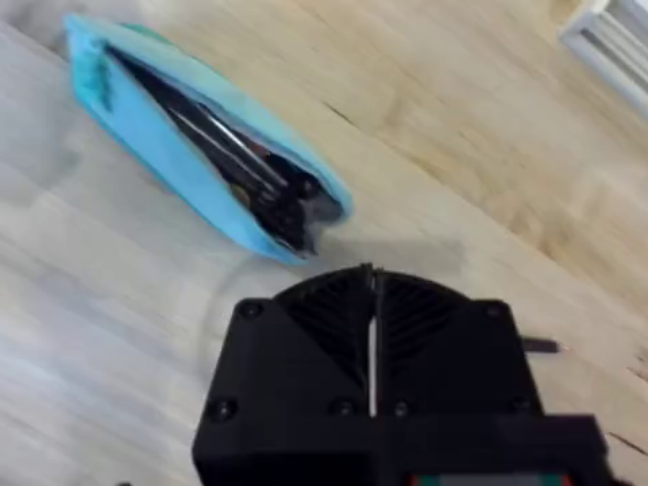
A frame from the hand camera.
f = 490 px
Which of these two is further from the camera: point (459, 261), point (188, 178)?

point (459, 261)

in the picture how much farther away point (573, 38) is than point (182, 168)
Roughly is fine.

93 millimeters

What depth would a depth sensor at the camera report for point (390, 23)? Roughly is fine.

430 millimeters

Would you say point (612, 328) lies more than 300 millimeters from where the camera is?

yep

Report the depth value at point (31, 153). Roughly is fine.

401 millimeters

